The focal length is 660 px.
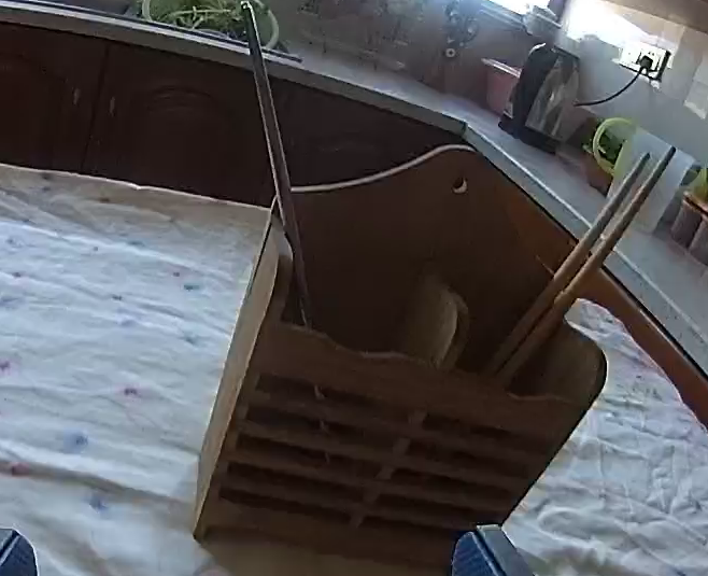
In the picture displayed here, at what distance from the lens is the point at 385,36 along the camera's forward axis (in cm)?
158.6

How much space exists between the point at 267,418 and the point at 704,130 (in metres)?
1.477

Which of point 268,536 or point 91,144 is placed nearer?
point 268,536

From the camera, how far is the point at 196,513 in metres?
0.279

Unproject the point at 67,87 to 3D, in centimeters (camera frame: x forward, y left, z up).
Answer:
(110.8, 51.2, 38.2)

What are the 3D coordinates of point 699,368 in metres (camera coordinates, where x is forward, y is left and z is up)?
(0.687, -0.402, -0.080)

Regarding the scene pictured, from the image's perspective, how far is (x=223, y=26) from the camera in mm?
1352

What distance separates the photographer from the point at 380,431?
259mm

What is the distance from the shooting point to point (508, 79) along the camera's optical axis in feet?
5.302

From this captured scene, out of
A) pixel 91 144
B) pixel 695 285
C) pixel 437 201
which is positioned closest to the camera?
pixel 437 201

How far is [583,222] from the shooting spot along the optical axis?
93.4 cm

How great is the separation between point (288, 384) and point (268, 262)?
47mm

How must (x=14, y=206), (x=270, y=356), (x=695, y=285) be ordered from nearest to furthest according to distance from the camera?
(x=270, y=356), (x=14, y=206), (x=695, y=285)

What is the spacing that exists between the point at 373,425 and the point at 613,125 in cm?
102.4

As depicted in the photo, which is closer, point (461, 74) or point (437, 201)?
point (437, 201)

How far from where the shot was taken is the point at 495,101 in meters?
1.690

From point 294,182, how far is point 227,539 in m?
1.085

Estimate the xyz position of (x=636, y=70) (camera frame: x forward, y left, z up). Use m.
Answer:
(1.635, -0.785, 0.597)

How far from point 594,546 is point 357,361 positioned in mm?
242

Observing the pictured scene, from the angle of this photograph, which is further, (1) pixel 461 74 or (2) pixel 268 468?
(1) pixel 461 74

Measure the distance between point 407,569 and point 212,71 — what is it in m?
1.052

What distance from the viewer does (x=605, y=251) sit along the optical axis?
29.6 centimetres

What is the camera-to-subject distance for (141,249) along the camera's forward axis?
1.576 ft
